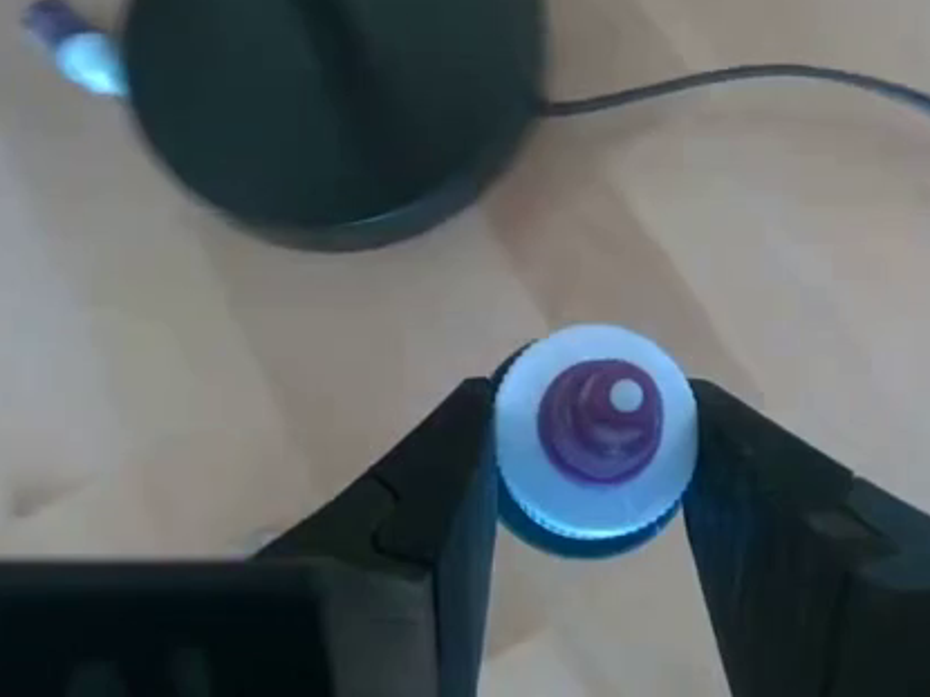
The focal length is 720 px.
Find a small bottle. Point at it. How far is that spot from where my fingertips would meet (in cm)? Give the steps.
Where the fingertips would meet: pixel (582, 414), depth ≈ 10.9 cm
Small bottle: pixel (81, 48), depth ≈ 26.4 cm
Forward = object depth - fingertip depth = 26.4 - 10.9 = 15.5 cm
Right of the fingertips ≈ -17.0 cm
Down from the fingertips ≈ -10.9 cm
Total distance = √(forward² + right² + down²) = √(15.5² + (-17.0)² + (-10.9)²) = 25.5 cm
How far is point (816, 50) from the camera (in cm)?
26.9
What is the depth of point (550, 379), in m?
0.10
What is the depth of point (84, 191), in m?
0.27
